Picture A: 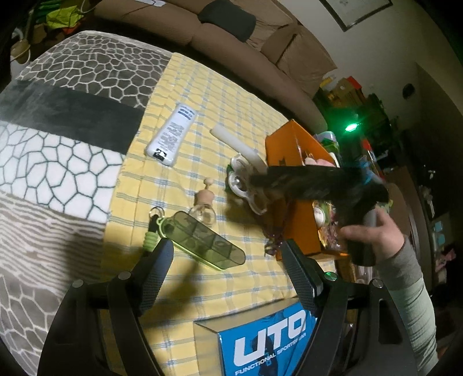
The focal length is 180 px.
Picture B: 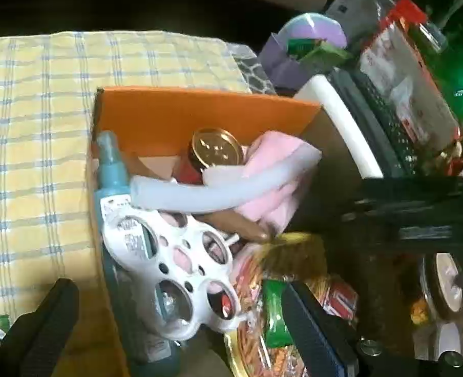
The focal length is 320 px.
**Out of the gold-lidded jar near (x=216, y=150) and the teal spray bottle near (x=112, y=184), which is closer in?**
the teal spray bottle

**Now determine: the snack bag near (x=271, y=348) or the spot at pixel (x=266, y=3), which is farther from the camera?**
the spot at pixel (x=266, y=3)

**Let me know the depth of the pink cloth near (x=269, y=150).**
~0.284 meters

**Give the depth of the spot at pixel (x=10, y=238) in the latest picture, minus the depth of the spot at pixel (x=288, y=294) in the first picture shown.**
-0.066 meters

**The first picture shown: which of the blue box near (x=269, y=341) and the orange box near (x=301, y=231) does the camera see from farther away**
the orange box

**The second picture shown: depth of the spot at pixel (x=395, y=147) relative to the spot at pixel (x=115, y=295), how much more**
~0.191 meters

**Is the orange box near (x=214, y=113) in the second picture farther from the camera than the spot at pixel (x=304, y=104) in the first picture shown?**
no

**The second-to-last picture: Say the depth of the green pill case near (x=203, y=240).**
~0.183 meters

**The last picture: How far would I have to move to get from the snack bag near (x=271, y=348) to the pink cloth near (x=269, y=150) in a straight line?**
~0.168 meters

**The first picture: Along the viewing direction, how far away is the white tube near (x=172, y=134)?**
~0.239 meters

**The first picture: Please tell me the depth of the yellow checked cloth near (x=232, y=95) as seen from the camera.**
~0.427 meters

